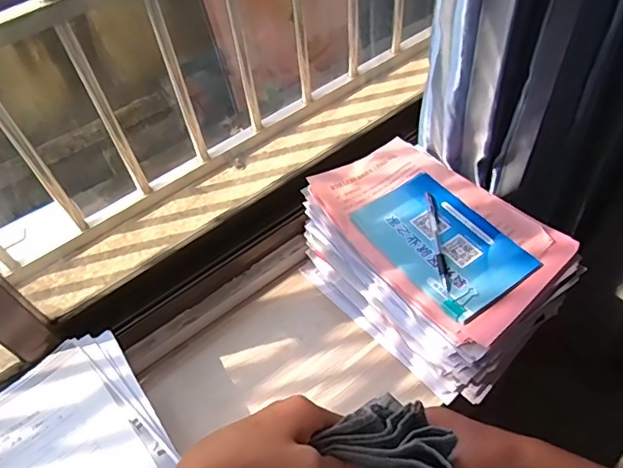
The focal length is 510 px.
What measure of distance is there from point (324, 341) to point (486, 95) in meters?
0.41

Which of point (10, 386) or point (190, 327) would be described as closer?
point (10, 386)

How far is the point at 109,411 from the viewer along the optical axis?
1.921 feet

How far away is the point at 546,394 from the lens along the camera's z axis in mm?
1792

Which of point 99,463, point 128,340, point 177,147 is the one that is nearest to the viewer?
point 99,463

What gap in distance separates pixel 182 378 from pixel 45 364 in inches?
7.15

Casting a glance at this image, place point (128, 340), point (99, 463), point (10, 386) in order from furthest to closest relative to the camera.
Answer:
point (128, 340)
point (10, 386)
point (99, 463)

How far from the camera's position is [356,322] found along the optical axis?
770 mm

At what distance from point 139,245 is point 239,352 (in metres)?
0.25

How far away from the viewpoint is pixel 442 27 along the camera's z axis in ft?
2.08

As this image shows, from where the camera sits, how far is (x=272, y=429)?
356 mm

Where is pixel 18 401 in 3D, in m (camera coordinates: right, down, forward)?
(-0.339, 0.193, 0.596)

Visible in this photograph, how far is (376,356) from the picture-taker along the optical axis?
2.401 feet

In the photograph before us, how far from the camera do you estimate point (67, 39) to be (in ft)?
2.09

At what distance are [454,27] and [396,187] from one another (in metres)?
0.24

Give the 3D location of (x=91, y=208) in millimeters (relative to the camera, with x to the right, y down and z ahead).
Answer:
(-994, -116, 2324)

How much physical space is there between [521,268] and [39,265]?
72.3 cm

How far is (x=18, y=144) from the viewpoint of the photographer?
0.68 meters

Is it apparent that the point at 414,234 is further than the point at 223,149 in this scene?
No

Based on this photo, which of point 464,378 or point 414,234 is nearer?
point 464,378

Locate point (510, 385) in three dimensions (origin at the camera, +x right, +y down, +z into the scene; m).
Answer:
(0.708, 0.538, 1.826)

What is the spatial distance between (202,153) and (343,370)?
1.480ft

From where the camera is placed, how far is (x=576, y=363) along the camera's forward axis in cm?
176.2
